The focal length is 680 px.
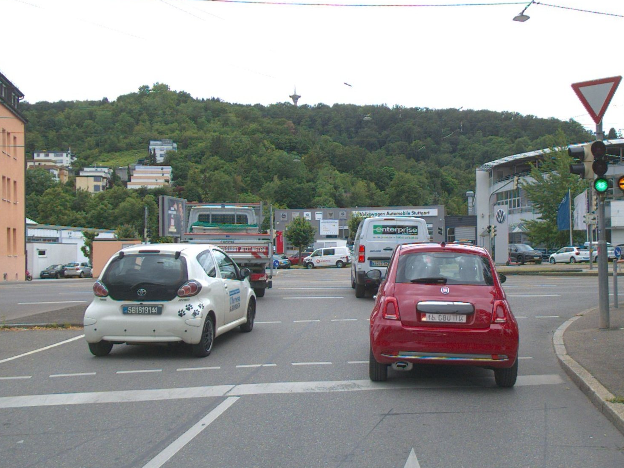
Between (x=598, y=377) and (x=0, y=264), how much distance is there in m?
47.1

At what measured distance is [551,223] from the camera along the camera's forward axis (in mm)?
73496

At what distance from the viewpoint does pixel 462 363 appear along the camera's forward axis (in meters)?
6.65

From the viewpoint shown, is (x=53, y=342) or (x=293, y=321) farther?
(x=293, y=321)

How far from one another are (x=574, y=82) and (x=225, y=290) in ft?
22.1

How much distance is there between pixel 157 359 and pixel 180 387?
6.16 ft

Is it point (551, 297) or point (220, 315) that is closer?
point (220, 315)

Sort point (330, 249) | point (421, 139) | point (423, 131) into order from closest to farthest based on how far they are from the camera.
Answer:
point (421, 139), point (423, 131), point (330, 249)

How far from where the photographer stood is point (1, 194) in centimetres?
4962

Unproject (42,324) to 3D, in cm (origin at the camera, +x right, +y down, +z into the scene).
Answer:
(-462, 148, 1205)

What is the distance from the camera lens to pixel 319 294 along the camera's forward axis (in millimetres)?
18715

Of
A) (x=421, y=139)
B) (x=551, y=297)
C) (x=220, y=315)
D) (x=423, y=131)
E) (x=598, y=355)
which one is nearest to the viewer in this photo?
(x=598, y=355)

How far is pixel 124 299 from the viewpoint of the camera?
8631 millimetres

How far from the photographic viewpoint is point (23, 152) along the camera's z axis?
2154 inches

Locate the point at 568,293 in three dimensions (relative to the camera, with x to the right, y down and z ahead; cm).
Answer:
(706, 156, 1845)

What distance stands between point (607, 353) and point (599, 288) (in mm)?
12700

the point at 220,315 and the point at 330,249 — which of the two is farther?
the point at 330,249

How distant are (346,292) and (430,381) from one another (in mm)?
11616

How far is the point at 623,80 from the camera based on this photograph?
11.0 metres

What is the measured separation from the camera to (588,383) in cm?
715

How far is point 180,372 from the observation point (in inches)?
321

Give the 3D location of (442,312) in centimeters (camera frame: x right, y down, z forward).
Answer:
(133, 76, 688)

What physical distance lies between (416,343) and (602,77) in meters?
6.63
